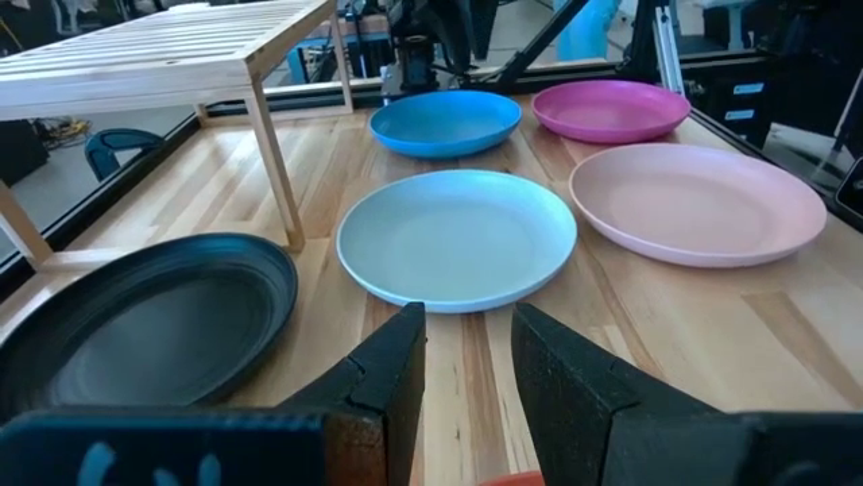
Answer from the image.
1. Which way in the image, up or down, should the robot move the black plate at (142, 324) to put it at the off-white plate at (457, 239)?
Up
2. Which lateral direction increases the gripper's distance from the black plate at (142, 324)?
Right
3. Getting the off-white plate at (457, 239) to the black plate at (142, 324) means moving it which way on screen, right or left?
Left
